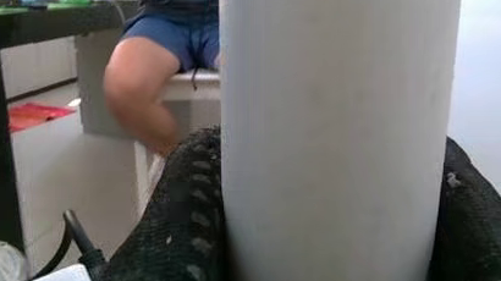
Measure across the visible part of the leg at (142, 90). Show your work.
Actual span ≈ 25.9 cm
Edges: (137, 138), (152, 16)
Apparent span = √((152 - 137)² + (138 - 16)²) = 123 px
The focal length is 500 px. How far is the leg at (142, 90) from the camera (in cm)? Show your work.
Distance from the camera = focal length × actual span / apparent span = 500 × 25.9 / 123 = 105.3 cm
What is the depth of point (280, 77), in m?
0.059
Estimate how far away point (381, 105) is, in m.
0.058
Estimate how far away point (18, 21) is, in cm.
103.0
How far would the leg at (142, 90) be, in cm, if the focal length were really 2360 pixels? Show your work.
Distance from the camera = focal length × actual span / apparent span = 2360 × 25.9 / 123 = 496.9 cm
